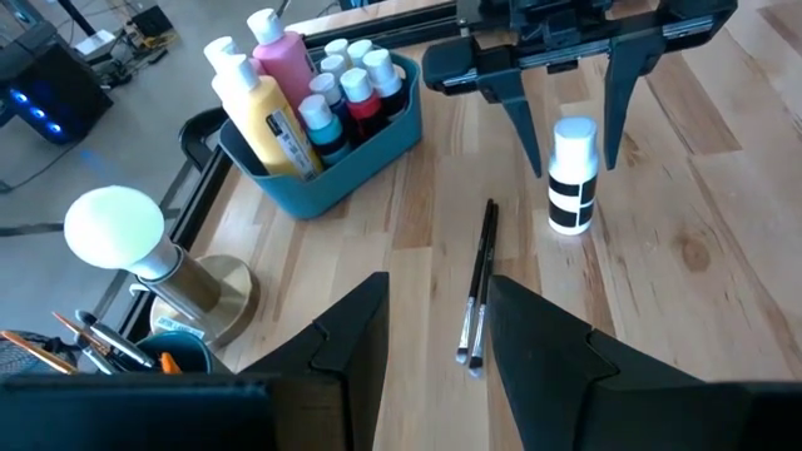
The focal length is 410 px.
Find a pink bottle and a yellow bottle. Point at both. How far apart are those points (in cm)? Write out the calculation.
Pink bottle: pixel (280, 51), depth ~ 37.6 cm
Yellow bottle: pixel (257, 107), depth ~ 33.5 cm
Offset across the image ~ 6.4 cm
Depth offset = 37.6 - 33.5 = 4.1 cm
Distance = sqrt(offset across the image**2 + depth offset**2) = sqrt(6.4**2 + 4.1**2) = 7.6 cm
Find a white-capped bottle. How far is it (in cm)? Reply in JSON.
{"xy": [574, 157], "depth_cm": 27.3}
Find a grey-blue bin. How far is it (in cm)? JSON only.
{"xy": [305, 199], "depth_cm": 39.5}
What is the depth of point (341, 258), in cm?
38.3
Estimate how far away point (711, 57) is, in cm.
42.2
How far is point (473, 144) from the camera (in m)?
0.43
